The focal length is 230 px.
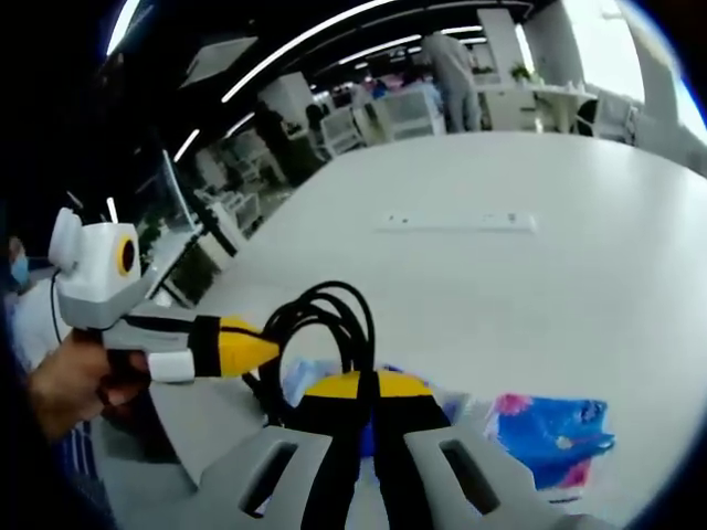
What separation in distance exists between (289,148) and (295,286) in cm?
323.6

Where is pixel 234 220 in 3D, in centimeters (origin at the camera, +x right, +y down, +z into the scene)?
(-122.0, -45.7, 191.5)

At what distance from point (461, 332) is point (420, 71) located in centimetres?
269.9

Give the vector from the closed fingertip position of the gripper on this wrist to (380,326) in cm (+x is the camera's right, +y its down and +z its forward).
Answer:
(0.8, 1.7, 16.2)

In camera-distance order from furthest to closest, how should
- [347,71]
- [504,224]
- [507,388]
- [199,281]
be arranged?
[347,71]
[199,281]
[504,224]
[507,388]

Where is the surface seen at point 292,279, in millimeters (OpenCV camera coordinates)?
(-138, 21, 428)

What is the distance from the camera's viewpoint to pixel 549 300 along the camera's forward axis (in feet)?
0.70

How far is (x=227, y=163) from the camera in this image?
13.065 ft

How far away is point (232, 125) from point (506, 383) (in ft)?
18.05

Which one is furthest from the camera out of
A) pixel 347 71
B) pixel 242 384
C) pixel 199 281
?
pixel 347 71

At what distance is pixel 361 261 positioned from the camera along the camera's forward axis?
0.39 metres

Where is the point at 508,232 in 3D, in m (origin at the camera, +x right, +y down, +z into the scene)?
(0.225, -0.057, 0.314)

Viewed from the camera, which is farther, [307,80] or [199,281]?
[307,80]

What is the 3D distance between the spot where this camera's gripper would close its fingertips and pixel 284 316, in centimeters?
8.0

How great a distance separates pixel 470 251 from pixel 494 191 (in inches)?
7.27

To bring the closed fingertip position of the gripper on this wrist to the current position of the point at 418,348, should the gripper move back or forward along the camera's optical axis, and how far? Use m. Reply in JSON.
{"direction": "forward", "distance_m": 0.121}

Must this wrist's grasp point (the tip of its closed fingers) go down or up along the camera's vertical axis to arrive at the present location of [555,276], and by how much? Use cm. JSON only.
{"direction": "up", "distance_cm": 4.5}

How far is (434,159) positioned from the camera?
604 millimetres

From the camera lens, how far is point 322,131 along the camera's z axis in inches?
92.98

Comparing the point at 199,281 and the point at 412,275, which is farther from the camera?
the point at 199,281

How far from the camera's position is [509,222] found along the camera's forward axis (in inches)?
12.89

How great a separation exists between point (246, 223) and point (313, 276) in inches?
77.24

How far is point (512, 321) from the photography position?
222 millimetres

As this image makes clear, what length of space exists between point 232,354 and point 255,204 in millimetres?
2243

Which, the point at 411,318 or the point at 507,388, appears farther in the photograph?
the point at 411,318

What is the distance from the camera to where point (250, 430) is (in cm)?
23.0

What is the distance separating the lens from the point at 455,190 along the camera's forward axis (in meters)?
0.45
